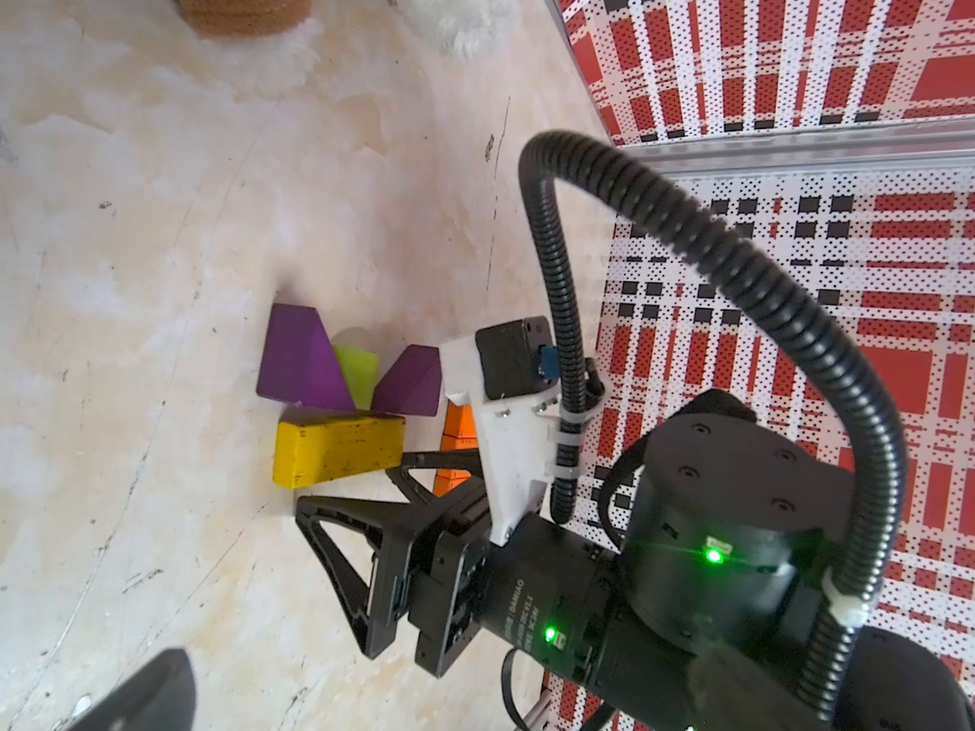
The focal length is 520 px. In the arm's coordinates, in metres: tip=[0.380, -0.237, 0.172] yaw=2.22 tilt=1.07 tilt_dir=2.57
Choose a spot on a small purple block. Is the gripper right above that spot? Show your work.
Small purple block: at (299, 379)
Where the gripper would land: (44, 507)
Offset right in the picture ~ 0.090 m
Offset up in the picture ~ 0.031 m
Picture right, in the arm's axes = (cos(yaw), sin(yaw)) = (cos(2.22), sin(2.22)) = (-0.605, 0.797)
Picture up, in the arm's axes = (-sin(yaw), cos(yaw)) = (-0.797, -0.605)
Move = offset right * picture right + offset up * picture up = 0.090 * (-0.605, 0.797) + 0.031 * (-0.797, -0.605) = (-0.079, 0.053) m
Target = tip + move = (0.380, -0.237) + (-0.079, 0.053) = (0.301, -0.184) m
Length of the move = sqrt((-0.079)**2 + 0.053**2) = 0.095 m
Lined up (within 0.02 m)? 0.095 >= 0.02, so no
